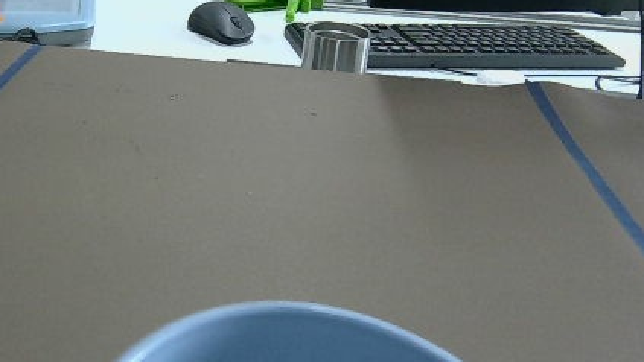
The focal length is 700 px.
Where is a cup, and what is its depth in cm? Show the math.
Pixel: (337, 46)
Edge pixels: (304, 44), (368, 49)
Size in pixels = √((368 − 304)² + (49 − 44)²) = 64 px
Real size ≈ 5.5 cm
Distance from the camera = focal length × real size ÷ size in pixels = 700 × 5.5 ÷ 64 = 60.2 cm
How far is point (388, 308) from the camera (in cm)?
31.1
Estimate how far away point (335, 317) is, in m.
0.20
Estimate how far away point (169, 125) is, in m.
0.46
